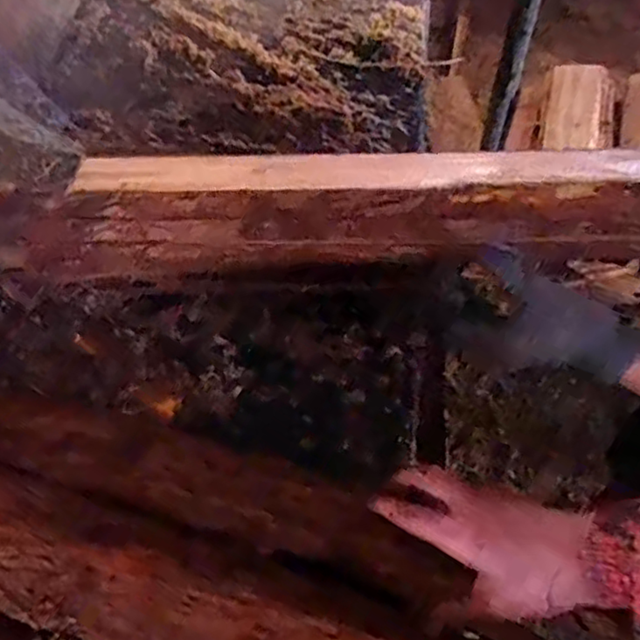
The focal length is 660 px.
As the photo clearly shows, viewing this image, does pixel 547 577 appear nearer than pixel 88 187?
Yes

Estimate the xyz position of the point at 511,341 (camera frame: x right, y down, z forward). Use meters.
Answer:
(0.164, 0.018, 0.572)

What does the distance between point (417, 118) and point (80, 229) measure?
46.7 cm

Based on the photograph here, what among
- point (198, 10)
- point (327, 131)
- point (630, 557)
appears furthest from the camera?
point (198, 10)

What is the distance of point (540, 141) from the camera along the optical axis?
1.413 meters

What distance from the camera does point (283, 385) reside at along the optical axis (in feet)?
1.950

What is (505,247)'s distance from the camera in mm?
570

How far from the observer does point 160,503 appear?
507mm

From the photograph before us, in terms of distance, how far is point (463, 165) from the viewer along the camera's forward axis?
2.023 feet

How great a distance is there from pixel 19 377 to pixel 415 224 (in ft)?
1.257

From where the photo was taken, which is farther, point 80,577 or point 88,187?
point 88,187

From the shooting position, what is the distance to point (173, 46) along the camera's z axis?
3.020 feet

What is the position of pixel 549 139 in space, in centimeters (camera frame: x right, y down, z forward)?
(48.4, -38.2, 140.8)

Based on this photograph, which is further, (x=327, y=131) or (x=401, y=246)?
(x=327, y=131)

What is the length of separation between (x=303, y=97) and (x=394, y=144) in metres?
0.135

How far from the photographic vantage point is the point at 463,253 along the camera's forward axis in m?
0.569

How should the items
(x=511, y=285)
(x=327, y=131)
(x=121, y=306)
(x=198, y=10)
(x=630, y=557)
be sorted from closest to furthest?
(x=630, y=557) → (x=511, y=285) → (x=121, y=306) → (x=327, y=131) → (x=198, y=10)

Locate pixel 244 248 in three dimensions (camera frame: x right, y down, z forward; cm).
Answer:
(-6.7, -6.3, 57.6)

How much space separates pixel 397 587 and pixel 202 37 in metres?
0.785

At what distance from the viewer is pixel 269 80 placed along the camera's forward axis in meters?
0.874

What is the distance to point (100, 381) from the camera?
588 millimetres

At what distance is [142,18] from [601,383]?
32.56 inches

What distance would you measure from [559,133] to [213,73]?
2.732 ft
